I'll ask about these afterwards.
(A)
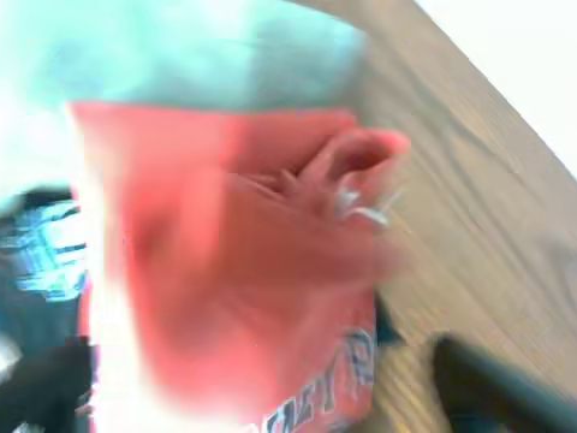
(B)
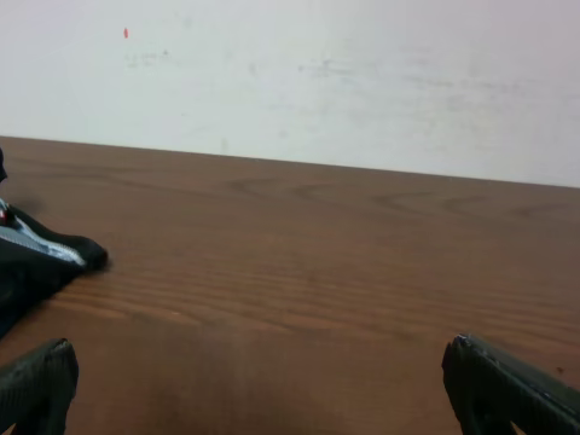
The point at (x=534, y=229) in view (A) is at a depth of 42.5 centimeters.
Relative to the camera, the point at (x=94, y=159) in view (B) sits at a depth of 54.0 centimeters.
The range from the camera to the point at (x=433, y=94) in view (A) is 41.5 centimeters.
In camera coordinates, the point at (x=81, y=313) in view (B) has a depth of 30.6 centimeters.
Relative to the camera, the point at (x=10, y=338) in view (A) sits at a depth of 23.9 centimeters.
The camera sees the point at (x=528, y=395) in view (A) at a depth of 6.7 centimeters.
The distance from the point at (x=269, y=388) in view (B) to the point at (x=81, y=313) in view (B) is 16.3 centimeters.
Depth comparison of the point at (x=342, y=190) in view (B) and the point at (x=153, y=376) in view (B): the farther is the point at (x=342, y=190) in view (B).
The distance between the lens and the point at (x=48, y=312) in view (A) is 24.6 centimeters.
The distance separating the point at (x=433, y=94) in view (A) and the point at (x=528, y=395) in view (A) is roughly 39.7 centimeters.
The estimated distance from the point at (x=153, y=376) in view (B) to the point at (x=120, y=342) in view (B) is 4.1 centimeters.
